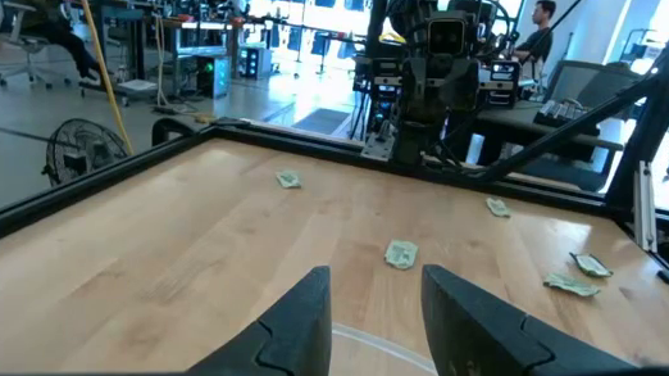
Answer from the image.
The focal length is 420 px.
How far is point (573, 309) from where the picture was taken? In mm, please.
It's 426 mm away.
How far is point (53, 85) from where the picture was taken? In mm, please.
It's 4986 mm away.
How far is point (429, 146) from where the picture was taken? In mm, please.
It's 770 mm away.
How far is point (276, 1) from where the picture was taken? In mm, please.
It's 5020 mm away.
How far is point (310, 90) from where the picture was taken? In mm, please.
It's 5270 mm away.
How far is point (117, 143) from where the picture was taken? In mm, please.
It's 1787 mm away.
